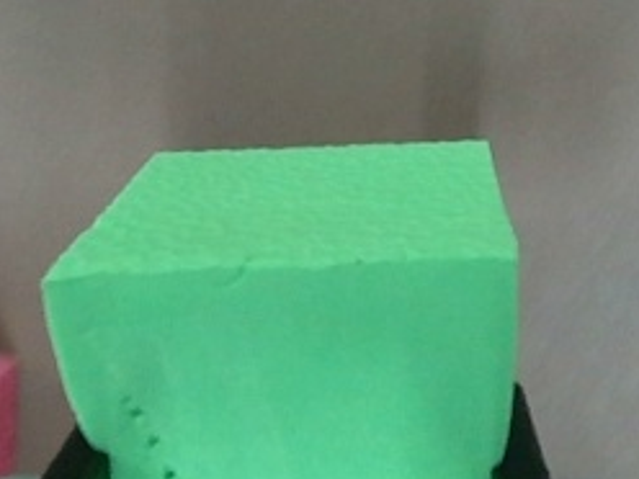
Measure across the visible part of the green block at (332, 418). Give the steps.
Real span ≈ 5.5 cm
Edges: (77, 422), (507, 416)
Apparent span = √((507 - 77)² + (422 - 416)²) = 430 px
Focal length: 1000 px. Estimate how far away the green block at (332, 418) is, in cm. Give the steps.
Distance from the camera = focal length · real span / apparent span = 1000 · 5.5 / 430 = 12.8 cm
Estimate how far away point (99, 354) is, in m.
0.12
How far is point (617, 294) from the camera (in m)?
0.21
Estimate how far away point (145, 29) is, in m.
0.22
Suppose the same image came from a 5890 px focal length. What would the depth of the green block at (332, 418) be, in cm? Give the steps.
Distance from the camera = focal length · real span / apparent span = 5890 · 5.5 / 430 = 75.3 cm
